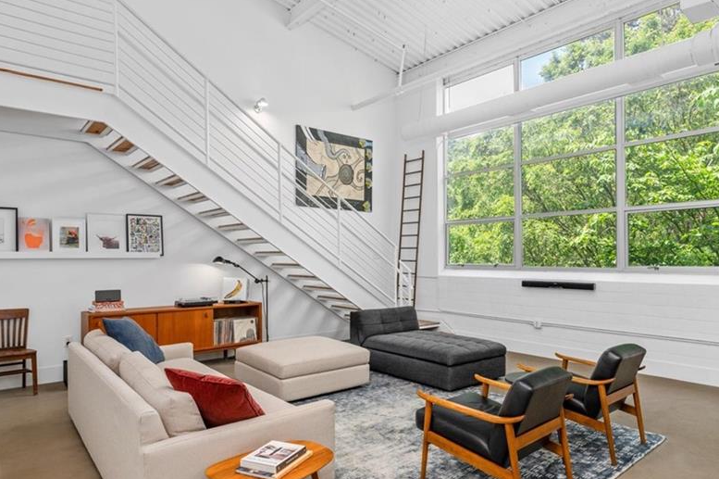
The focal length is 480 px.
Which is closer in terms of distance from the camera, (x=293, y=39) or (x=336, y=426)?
(x=336, y=426)

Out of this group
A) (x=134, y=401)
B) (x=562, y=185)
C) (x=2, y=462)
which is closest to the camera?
(x=134, y=401)

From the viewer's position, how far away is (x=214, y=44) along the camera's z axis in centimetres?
691

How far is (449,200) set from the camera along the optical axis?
859 cm

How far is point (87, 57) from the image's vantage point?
4995 mm

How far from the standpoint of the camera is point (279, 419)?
2712mm

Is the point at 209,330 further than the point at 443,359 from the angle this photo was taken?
Yes

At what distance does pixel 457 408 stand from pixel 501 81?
6394 millimetres

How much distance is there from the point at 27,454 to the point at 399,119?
24.6 feet

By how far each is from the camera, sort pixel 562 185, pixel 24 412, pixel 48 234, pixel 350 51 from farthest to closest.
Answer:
pixel 350 51, pixel 562 185, pixel 48 234, pixel 24 412

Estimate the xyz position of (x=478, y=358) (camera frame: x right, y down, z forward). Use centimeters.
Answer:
(130, 129, 519)

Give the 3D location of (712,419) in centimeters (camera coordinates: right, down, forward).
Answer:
(311, 159, 417)

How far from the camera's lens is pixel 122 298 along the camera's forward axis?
609 cm

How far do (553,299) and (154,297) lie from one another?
542 centimetres

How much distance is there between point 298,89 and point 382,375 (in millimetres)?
4668

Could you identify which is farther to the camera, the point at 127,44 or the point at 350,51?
the point at 350,51

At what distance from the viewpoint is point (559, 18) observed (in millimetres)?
6857

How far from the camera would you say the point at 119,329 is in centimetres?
411

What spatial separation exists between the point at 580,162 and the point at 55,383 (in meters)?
7.25

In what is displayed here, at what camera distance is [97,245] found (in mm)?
5961

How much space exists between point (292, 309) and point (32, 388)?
3.53 meters

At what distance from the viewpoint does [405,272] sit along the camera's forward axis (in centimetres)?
854

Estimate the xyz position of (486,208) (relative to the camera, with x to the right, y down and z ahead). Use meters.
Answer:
(2.11, -0.50, 7.99)
